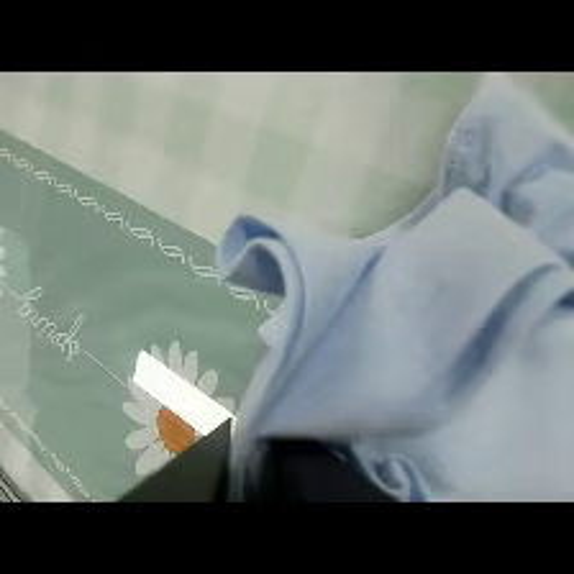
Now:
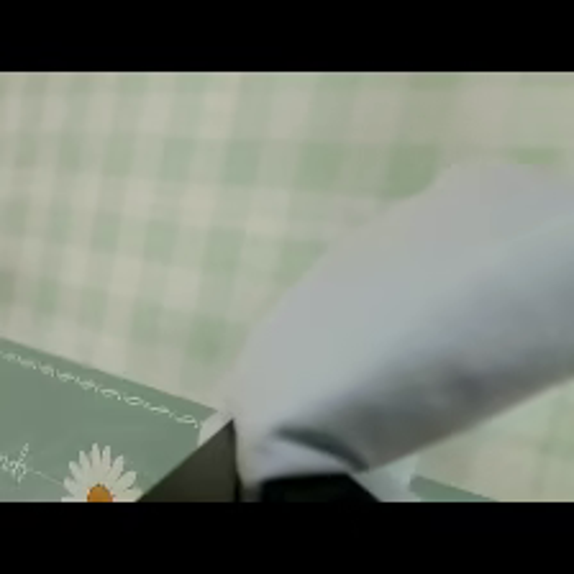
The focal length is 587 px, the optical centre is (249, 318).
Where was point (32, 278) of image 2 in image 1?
[92, 107]
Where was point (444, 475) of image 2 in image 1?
out of view
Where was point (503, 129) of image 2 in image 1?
out of view
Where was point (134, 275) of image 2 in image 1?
[247, 121]
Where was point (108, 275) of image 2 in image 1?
[205, 116]
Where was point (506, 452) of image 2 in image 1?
out of view
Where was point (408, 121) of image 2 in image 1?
out of view
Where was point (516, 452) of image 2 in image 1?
out of view
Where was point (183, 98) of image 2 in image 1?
out of view
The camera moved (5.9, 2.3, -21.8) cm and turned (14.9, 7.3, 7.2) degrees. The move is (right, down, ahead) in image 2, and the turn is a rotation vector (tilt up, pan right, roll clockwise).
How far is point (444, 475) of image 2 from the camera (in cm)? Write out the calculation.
Same point in image 1: out of view, so can't triangulate
Depth ≈ 42.2 cm
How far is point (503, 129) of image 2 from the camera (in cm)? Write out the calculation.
Same point in image 1: out of view, so can't triangulate
Depth ≈ 39.4 cm
